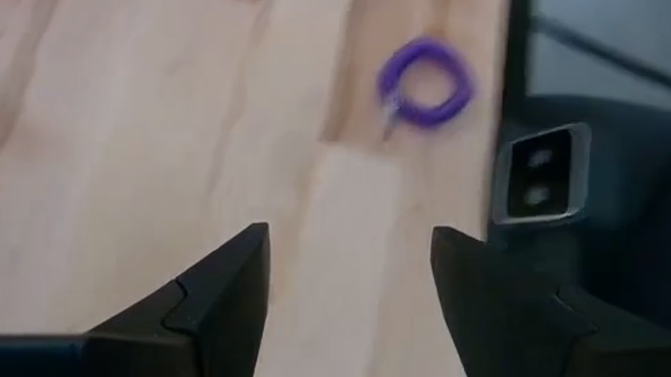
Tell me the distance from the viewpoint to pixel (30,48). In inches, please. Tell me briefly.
6.5 in or so.
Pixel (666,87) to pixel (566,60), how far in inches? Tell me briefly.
Just about 18.4 in.
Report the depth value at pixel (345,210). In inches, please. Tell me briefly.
Depth: 8.0 in.
